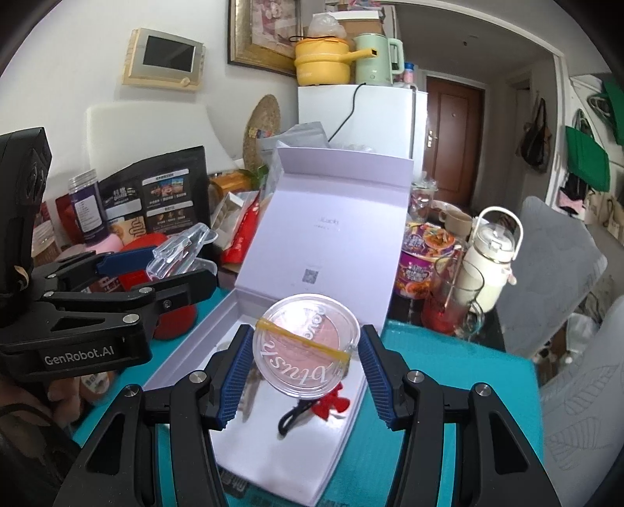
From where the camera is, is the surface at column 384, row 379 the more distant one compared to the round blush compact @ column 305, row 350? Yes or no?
no
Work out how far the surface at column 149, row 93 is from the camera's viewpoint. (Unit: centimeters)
I'd estimate 35.0 centimeters.
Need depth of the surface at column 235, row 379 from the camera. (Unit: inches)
It's about 3.2 inches away.
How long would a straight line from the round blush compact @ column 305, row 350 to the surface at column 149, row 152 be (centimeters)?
About 54.4 centimeters, straight-line.
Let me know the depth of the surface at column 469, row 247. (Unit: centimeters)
It's roughly 35.8 centimeters from the lens.
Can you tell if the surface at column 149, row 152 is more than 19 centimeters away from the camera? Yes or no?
yes
